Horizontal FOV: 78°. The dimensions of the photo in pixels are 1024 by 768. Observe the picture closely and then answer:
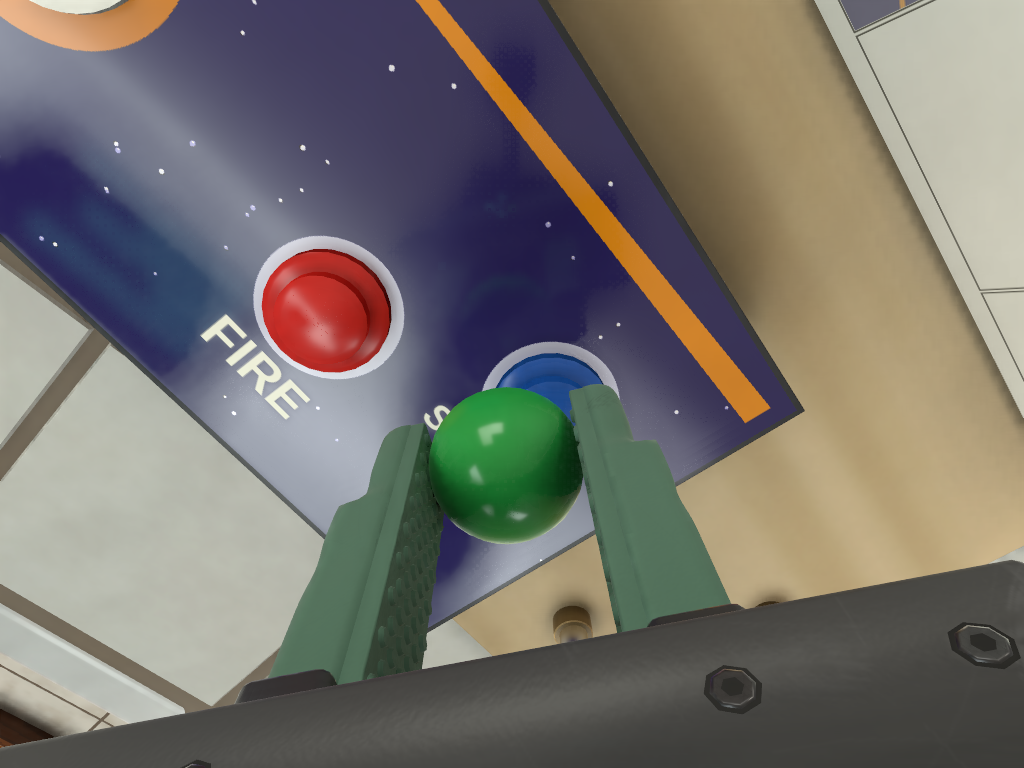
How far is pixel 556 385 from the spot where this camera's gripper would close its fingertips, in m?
0.032

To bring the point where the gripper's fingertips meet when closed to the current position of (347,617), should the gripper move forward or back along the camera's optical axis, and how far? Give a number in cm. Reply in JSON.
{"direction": "back", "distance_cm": 6.0}

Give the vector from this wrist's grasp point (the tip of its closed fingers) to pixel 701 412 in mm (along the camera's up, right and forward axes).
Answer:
(5, 59, 40)

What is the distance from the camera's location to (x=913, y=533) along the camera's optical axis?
281 millimetres

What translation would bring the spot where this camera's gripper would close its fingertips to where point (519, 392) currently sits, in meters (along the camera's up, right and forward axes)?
(0.012, 0.003, -0.014)

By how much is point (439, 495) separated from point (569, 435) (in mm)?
30

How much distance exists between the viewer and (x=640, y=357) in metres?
0.185

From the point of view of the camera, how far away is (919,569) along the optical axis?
290 mm

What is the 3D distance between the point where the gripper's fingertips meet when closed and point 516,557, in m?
0.078

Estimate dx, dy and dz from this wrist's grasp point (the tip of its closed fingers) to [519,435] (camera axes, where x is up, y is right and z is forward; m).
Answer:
(0.003, 0.003, -0.024)

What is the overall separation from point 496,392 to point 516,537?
0.031 m

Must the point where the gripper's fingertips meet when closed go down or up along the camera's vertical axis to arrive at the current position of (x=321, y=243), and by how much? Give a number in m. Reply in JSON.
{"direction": "up", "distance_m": 0.052}

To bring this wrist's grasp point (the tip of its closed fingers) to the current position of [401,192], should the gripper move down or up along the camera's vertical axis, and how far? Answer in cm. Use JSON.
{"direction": "up", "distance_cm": 6.4}

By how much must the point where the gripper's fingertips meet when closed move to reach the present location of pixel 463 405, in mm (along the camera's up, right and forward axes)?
(9, -9, -14)

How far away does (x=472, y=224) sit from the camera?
169 millimetres

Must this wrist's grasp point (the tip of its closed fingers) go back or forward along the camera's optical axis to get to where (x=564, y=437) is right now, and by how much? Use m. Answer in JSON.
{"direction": "back", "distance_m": 0.019}

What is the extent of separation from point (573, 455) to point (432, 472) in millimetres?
30

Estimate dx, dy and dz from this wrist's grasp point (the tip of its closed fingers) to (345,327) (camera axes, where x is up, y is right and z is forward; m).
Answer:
(0.029, -0.043, 0.017)

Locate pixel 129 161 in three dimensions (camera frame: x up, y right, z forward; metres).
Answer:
(0.057, -0.097, 0.162)

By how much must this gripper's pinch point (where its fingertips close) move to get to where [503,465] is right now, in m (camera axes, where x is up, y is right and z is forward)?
(-0.002, 0.000, -0.026)
